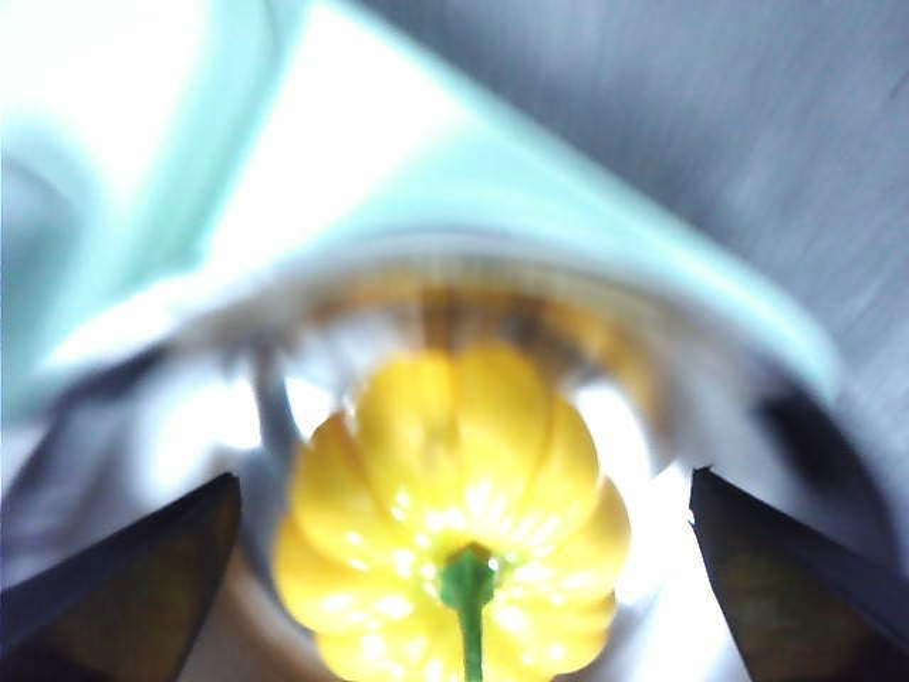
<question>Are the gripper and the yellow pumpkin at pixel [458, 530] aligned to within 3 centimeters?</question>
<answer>Yep</answer>
